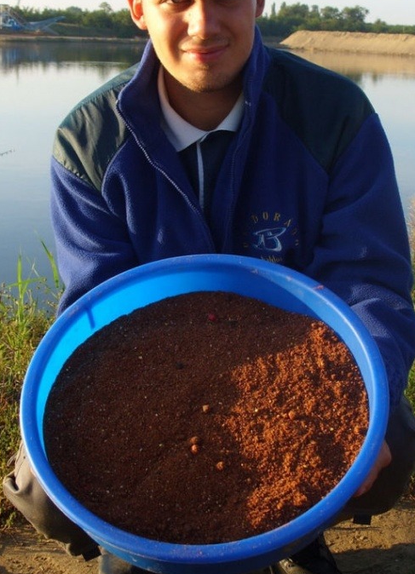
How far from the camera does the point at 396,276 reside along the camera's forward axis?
65.8 inches

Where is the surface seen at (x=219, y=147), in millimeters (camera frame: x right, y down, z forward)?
(28, -330, 1828)

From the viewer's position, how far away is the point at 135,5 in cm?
188

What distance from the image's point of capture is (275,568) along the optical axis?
1673 millimetres

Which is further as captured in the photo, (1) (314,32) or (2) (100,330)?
(1) (314,32)

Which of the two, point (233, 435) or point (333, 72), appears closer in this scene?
point (233, 435)

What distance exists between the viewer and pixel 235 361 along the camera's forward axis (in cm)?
150

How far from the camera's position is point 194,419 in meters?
1.42

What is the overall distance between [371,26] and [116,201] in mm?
42593

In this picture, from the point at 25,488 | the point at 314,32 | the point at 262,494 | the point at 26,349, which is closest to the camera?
the point at 262,494

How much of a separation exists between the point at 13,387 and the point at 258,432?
3.86 feet

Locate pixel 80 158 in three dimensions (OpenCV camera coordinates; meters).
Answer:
(-0.29, -0.30, 1.79)

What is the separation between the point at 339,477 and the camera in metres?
1.31

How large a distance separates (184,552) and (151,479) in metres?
0.18

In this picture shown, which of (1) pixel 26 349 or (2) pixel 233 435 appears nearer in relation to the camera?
(2) pixel 233 435

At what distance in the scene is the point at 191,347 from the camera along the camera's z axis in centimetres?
154

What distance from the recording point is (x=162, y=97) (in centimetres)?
185

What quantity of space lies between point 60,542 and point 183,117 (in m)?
1.01

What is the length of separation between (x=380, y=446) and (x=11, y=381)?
1412 mm

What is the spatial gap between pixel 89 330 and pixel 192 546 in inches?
22.3

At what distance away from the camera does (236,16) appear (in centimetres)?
170

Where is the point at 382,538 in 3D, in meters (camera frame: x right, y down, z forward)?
(0.41, 0.58, 1.84)

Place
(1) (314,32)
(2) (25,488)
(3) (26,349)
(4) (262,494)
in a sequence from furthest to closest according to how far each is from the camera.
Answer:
1. (1) (314,32)
2. (3) (26,349)
3. (2) (25,488)
4. (4) (262,494)
